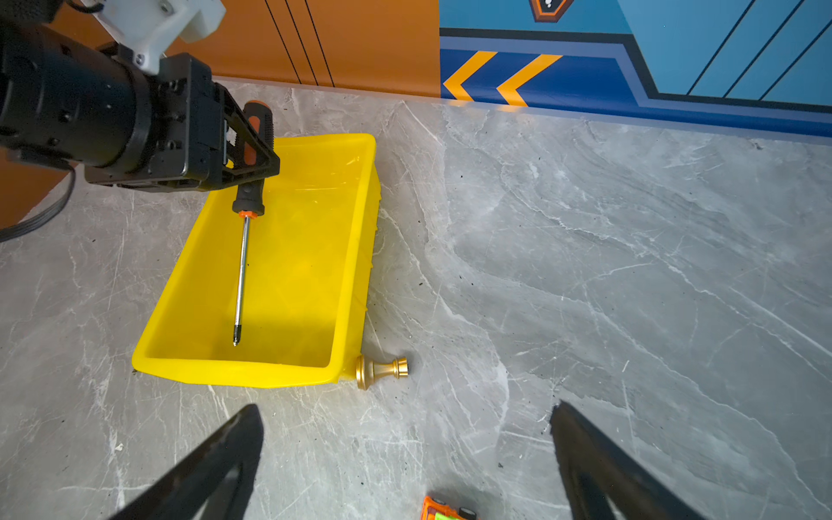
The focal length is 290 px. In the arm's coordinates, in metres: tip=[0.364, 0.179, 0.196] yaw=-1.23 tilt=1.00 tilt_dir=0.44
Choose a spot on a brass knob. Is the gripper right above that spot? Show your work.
Brass knob: pixel (371, 371)
Where the gripper would land: (434, 426)
Offset right in the picture ~ -0.053 m
Offset up in the picture ~ 0.041 m
Picture right, in the arm's axes = (cos(yaw), sin(yaw)) = (cos(-1.23), sin(-1.23)) = (0.334, -0.942)
Picture up, in the arm's axes = (-sin(yaw), cos(yaw)) = (0.942, 0.334)
Move = offset right * picture right + offset up * picture up = -0.053 * (0.334, -0.942) + 0.041 * (0.942, 0.334) = (0.021, 0.064) m
Target = tip + move = (0.364, 0.179) + (0.021, 0.064) = (0.385, 0.243) m
Length of the move = sqrt(0.021**2 + 0.064**2) = 0.067 m
Lined up (within 0.02 m)? 0.067 >= 0.02, so no
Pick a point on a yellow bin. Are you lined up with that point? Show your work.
Yellow bin: pixel (313, 235)
Where the gripper would land: (434, 426)
Offset right in the picture ~ -0.139 m
Offset up in the picture ~ 0.194 m
Picture right, in the arm's axes = (cos(yaw), sin(yaw)) = (cos(-1.23), sin(-1.23)) = (0.334, -0.942)
Picture up, in the arm's axes = (-sin(yaw), cos(yaw)) = (0.942, 0.334)
Move = offset right * picture right + offset up * picture up = -0.139 * (0.334, -0.942) + 0.194 * (0.942, 0.334) = (0.136, 0.196) m
Target = tip + move = (0.364, 0.179) + (0.136, 0.196) = (0.500, 0.375) m
Length of the move = sqrt(0.136**2 + 0.196**2) = 0.239 m
Lined up (within 0.02 m)? 0.239 >= 0.02, so no
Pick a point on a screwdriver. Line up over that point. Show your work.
Screwdriver: pixel (247, 206)
Where the gripper would land: (434, 426)
Offset right in the picture ~ -0.145 m
Offset up in the picture ~ 0.152 m
Picture right, in the arm's axes = (cos(yaw), sin(yaw)) = (cos(-1.23), sin(-1.23)) = (0.334, -0.942)
Picture up, in the arm's axes = (-sin(yaw), cos(yaw)) = (0.942, 0.334)
Move = offset right * picture right + offset up * picture up = -0.145 * (0.334, -0.942) + 0.152 * (0.942, 0.334) = (0.095, 0.187) m
Target = tip + move = (0.364, 0.179) + (0.095, 0.187) = (0.459, 0.366) m
Length of the move = sqrt(0.095**2 + 0.187**2) = 0.210 m
Already lined up (within 0.02 m)? 0.210 >= 0.02, so no
